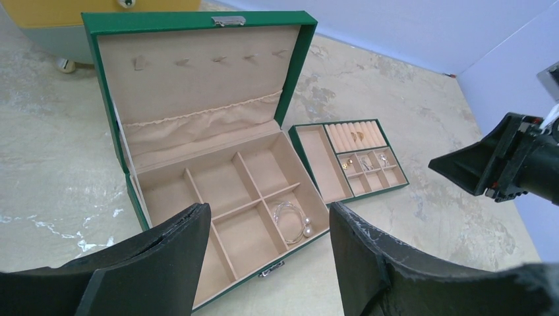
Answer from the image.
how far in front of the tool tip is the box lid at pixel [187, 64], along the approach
18.4 cm.
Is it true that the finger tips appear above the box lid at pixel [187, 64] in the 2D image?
No.
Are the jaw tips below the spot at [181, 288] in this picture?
No.
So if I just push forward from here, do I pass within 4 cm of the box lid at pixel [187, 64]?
No.
